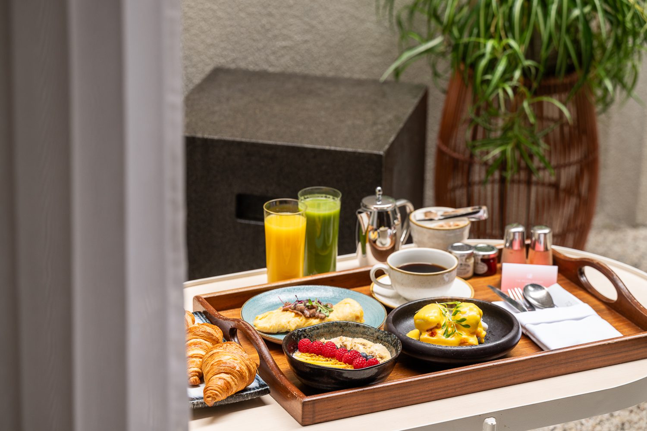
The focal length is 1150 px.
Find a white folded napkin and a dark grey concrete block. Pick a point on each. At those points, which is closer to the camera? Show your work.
White folded napkin: pixel (563, 322), depth ≈ 160.4 cm
Dark grey concrete block: pixel (292, 154), depth ≈ 245.1 cm
Comparison: 160.4 < 245.1
Closer to the camera: white folded napkin
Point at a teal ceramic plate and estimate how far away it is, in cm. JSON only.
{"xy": [310, 292], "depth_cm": 170.5}
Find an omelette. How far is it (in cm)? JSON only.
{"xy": [301, 321], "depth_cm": 157.5}
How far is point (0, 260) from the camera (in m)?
1.082
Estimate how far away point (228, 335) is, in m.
1.567
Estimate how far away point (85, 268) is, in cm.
105.5
